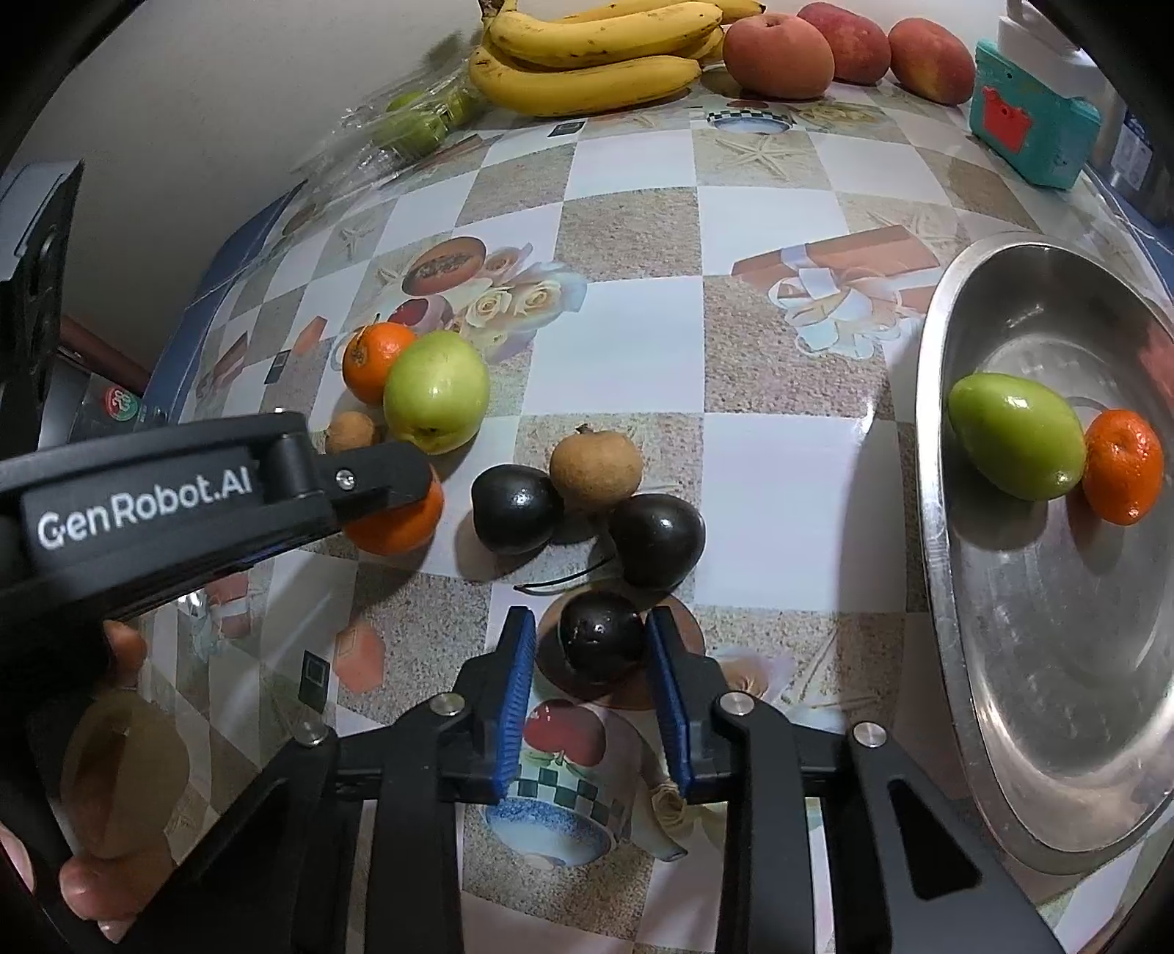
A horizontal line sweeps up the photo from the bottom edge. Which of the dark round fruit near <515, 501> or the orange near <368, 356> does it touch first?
The dark round fruit.
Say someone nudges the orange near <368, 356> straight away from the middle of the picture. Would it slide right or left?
Left.
